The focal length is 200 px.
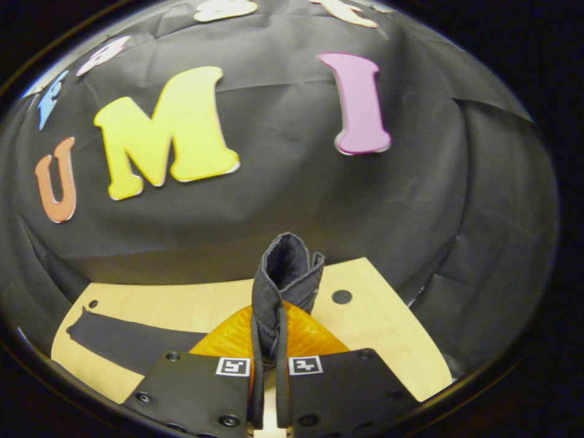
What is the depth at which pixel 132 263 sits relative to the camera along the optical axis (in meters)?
0.433

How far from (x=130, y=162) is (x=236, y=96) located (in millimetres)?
299

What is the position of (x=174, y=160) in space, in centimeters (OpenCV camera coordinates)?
(-24.6, -14.7, 34.6)

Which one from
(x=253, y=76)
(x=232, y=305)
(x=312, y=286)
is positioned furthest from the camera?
(x=232, y=305)

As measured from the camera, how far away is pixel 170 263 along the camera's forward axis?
0.461 m

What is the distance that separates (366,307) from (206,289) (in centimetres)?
45.4

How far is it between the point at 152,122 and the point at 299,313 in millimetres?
479

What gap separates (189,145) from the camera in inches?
13.38

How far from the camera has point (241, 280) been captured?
548 mm

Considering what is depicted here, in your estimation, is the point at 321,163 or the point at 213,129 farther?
the point at 321,163

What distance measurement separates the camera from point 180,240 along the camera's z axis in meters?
0.425

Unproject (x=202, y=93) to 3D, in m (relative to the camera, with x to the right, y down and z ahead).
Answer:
(-0.178, -0.308, 0.300)

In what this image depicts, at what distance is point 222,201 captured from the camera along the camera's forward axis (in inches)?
15.87

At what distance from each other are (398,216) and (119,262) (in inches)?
34.82

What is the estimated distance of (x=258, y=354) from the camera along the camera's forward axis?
0.225 feet

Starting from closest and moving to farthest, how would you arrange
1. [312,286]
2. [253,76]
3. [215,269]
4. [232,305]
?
1. [312,286]
2. [253,76]
3. [232,305]
4. [215,269]

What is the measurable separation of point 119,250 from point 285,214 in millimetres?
505

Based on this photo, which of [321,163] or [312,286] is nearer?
[312,286]

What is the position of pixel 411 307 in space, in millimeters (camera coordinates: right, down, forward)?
(635, 497, 762)

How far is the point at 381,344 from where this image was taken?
29.5cm

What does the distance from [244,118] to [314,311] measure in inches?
20.29

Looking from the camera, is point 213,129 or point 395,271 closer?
point 213,129

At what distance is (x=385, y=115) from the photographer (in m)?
0.383
